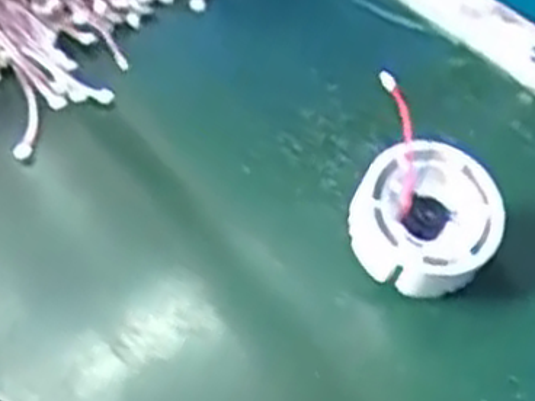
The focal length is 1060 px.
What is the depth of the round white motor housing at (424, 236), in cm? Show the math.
Edges: (422, 138), (422, 299)
Physical size ≈ 6.1 cm
Apparent size = 299 - 138 = 161 px
Depth = focal length * physical size / apparent size = 1060 * 6.1 / 161 = 40.2 cm
